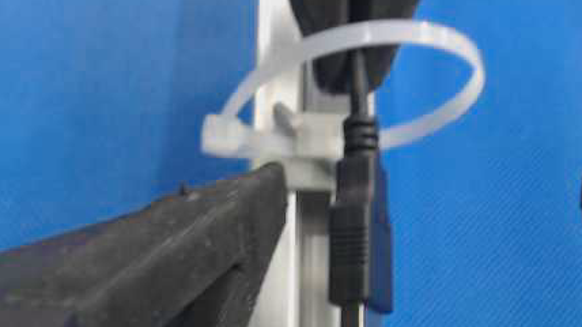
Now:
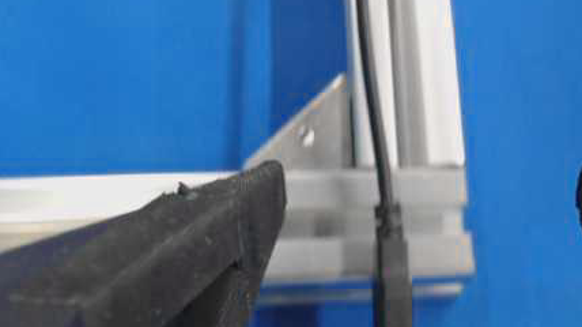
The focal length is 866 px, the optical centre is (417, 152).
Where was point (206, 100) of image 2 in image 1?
out of view
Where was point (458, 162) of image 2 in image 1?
out of view
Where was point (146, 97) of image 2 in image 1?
out of view
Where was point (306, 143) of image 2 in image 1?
out of view
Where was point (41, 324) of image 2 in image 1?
on the gripper
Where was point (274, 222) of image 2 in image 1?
on the gripper
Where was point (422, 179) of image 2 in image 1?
out of view
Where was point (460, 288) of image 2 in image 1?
out of view
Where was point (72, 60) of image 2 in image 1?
out of view
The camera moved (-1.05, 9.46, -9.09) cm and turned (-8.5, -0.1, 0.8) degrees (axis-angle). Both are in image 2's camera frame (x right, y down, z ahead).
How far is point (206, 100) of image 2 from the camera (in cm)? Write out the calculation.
Same point in image 1: out of view, so can't triangulate
Depth: about 26.2 cm
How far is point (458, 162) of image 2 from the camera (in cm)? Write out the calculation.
Same point in image 1: out of view, so can't triangulate
Depth: about 23.5 cm
